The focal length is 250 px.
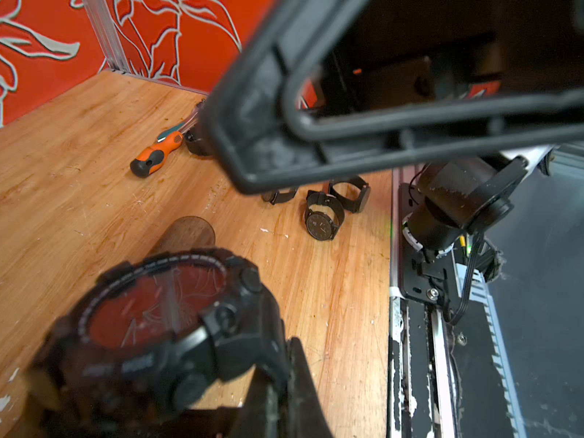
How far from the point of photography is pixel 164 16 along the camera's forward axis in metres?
0.55

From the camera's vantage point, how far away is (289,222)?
1.214ft

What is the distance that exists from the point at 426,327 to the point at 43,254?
0.48 metres

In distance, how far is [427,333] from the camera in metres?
0.30

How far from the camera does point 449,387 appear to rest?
266mm

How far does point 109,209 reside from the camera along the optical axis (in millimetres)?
348

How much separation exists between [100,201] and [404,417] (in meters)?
0.46

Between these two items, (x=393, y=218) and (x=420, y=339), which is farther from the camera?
(x=393, y=218)

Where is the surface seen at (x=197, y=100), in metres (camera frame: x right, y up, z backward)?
(-0.218, 0.254, -0.545)

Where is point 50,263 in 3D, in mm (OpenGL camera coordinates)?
(-300, -52, -292)

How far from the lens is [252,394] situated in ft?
0.22

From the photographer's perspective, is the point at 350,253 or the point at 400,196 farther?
the point at 400,196

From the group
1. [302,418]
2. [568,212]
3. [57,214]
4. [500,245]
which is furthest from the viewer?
[568,212]

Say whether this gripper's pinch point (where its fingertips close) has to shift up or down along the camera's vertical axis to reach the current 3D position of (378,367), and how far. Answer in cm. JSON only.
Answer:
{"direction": "down", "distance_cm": 10.0}

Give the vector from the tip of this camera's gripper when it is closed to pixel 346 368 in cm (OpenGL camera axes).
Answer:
(6.1, -9.9, -16.9)

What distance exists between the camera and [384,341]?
0.936 ft

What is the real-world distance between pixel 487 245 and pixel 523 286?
6.1cm

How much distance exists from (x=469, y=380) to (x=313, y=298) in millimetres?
176

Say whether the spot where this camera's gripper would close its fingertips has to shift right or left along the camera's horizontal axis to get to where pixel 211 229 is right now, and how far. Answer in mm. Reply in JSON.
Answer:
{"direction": "left", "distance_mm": 81}

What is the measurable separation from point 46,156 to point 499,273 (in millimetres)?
727

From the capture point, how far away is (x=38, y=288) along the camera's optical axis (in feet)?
0.90

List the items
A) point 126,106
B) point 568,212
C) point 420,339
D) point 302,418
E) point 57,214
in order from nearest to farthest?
point 302,418 → point 420,339 → point 57,214 → point 568,212 → point 126,106

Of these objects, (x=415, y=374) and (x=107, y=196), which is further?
(x=107, y=196)

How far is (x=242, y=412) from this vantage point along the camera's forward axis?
0.206ft

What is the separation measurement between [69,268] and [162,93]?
42.2 centimetres

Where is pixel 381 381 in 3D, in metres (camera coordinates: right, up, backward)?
(0.092, -0.157, -0.263)

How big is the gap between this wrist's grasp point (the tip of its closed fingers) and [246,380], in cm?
18.8
